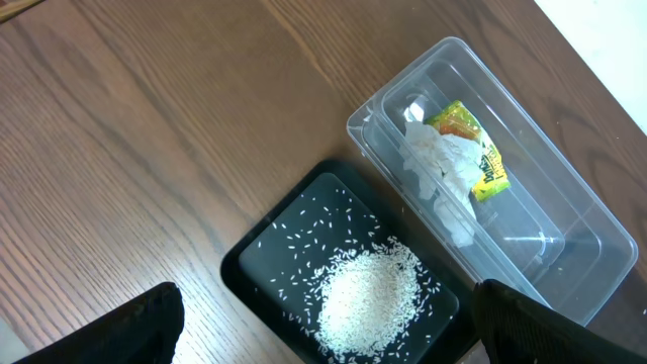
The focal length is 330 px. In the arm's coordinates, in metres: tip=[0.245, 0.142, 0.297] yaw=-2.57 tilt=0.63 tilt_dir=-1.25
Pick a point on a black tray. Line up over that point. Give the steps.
Black tray: at (259, 262)
Spot straight below the gripper: (278, 248)
Offset right in the picture: about -0.022 m
Offset up in the picture: about -0.016 m
Picture right, in the arm's axes = (cos(yaw), sin(yaw)) = (cos(-2.57), sin(-2.57)) = (-0.841, -0.541)
Picture up, in the arm's axes = (-sin(yaw), cos(yaw)) = (0.541, -0.841)
Move = offset right * picture right + offset up * picture up = -0.022 * (-0.841, -0.541) + (-0.016) * (0.541, -0.841) = (0.010, 0.025) m
Goal = tip + move = (0.245, 0.142) + (0.010, 0.025) = (0.255, 0.167) m
Distance to move = sqrt(0.010^2 + 0.025^2) = 0.027 m
Lined up before the move (within 0.02 m)? 0.027 >= 0.02, so no
